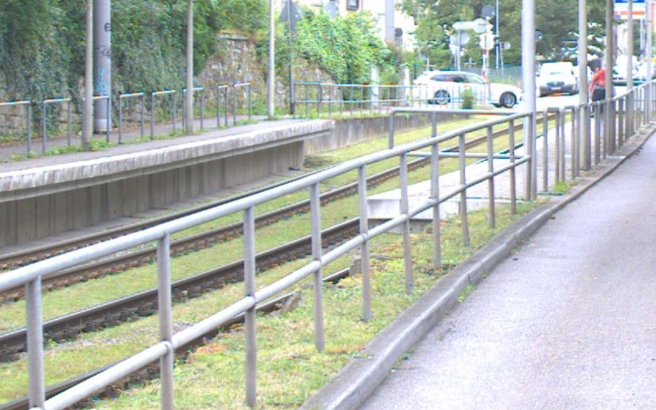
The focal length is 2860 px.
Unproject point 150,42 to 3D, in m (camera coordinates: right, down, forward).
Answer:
(-3.75, -3.42, 60.53)

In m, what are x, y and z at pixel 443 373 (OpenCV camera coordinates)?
(0.62, 0.89, 15.32)

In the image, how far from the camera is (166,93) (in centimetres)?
6388

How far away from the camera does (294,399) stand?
1341cm

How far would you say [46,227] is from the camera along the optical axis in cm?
4203

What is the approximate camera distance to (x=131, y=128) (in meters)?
58.0

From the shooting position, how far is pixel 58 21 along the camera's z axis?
5300cm

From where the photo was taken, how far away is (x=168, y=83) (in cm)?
6387

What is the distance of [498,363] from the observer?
51.1ft

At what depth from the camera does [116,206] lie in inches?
1826

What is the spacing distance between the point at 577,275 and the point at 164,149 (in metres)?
33.5

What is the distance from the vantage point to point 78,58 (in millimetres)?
56145

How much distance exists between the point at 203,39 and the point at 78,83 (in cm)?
1201

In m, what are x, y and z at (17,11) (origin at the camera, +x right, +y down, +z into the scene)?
(-5.29, -3.28, 48.59)
